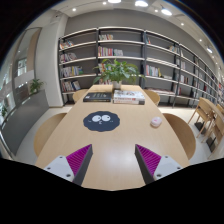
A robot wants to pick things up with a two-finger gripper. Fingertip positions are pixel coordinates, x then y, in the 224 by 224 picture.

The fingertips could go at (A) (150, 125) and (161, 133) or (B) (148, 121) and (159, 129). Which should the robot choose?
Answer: B

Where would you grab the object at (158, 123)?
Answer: [[149, 121], [160, 127]]

